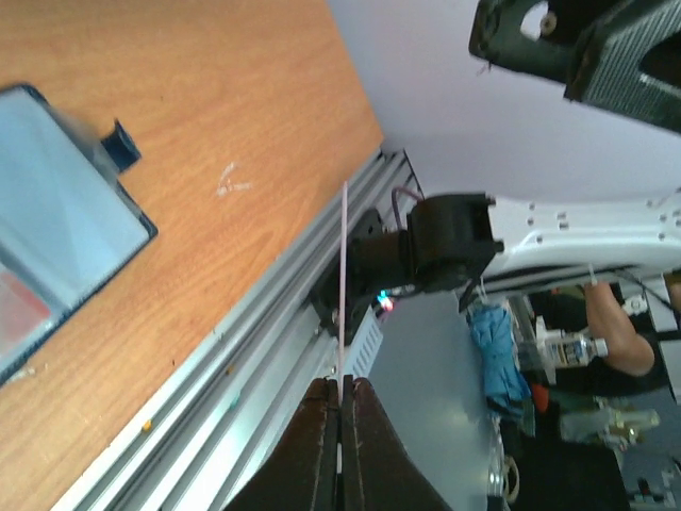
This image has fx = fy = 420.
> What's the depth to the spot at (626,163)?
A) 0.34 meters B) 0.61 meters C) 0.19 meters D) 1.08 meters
B
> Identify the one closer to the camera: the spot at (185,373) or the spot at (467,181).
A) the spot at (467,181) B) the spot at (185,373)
B
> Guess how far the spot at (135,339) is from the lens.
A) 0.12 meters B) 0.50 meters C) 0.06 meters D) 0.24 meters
D
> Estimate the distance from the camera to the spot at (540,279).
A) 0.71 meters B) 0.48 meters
A
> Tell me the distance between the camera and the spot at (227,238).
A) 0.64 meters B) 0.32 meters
B
